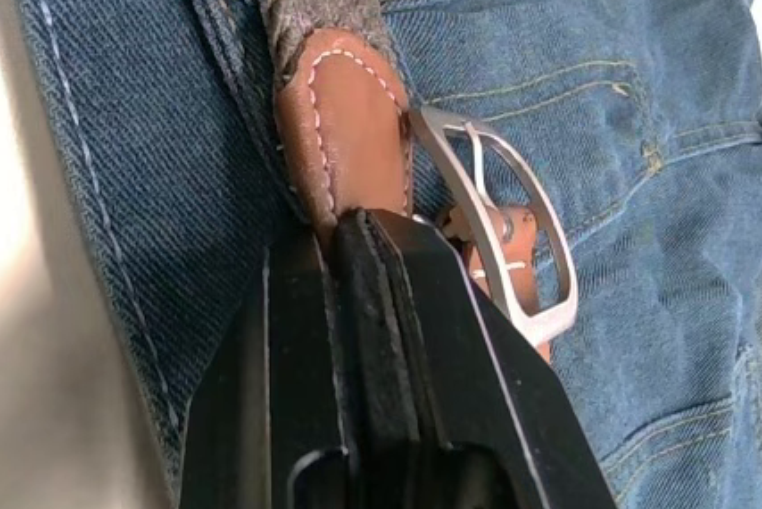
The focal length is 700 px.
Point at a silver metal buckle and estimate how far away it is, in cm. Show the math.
Position in the image: (432, 124)
Edges: (456, 114), (559, 332)
Span in pixels = √((559 - 456)² + (332 - 114)²) = 241 px
Actual span ≈ 4.1 cm
Distance from the camera = focal length · actual span / span in pixels = 700 · 4.1 / 241 = 11.9 cm
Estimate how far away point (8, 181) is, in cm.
8.5
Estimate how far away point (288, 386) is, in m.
0.062
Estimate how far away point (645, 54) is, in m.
0.232
